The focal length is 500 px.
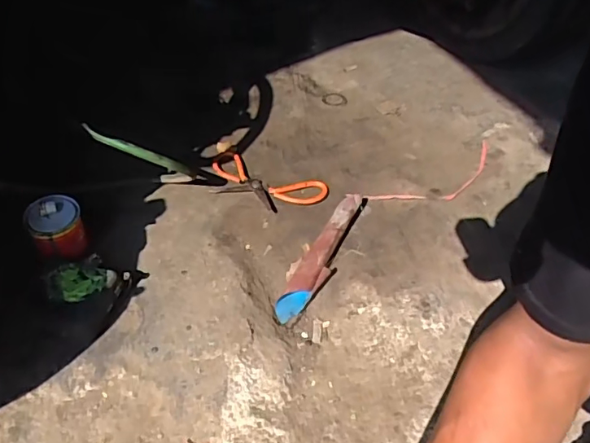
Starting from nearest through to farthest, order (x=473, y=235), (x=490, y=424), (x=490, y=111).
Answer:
(x=490, y=424), (x=473, y=235), (x=490, y=111)

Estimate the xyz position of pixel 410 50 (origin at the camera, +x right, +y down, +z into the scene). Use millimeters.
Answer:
(271, -402, 1182)

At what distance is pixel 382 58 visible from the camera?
1.160m

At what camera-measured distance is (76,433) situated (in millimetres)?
573

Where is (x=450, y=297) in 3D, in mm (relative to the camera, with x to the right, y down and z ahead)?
(208, 101, 703)

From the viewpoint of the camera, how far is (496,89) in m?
1.082

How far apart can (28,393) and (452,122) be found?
855 mm

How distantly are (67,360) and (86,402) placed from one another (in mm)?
54

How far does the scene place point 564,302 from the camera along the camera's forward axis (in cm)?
34.4

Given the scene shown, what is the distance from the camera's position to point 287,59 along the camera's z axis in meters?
1.340

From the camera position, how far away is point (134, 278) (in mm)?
682

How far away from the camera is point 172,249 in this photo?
0.735 metres

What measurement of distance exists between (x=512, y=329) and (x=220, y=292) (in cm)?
38.3

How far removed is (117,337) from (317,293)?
26.8 centimetres

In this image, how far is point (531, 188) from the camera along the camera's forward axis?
86.4 centimetres

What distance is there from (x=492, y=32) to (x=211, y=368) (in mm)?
851

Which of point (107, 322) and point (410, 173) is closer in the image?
point (107, 322)

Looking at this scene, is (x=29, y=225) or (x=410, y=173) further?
(x=410, y=173)

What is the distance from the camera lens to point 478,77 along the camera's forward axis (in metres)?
1.111

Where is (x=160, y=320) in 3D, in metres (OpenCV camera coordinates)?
(-0.172, 0.126, 0.643)

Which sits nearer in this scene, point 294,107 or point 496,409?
point 496,409

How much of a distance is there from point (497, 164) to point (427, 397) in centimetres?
47.5

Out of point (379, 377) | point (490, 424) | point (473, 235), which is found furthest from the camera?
point (473, 235)
